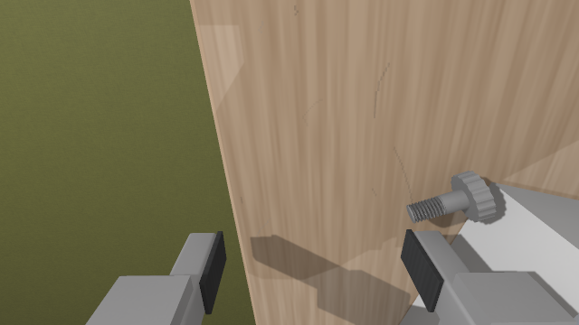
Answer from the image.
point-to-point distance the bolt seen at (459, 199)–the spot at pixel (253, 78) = 89 mm
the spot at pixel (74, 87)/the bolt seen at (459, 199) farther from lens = the spot at pixel (74, 87)
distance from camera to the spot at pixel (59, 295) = 1171 mm
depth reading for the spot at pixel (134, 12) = 684 mm
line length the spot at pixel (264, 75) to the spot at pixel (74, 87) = 925 mm
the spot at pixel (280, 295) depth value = 146 mm
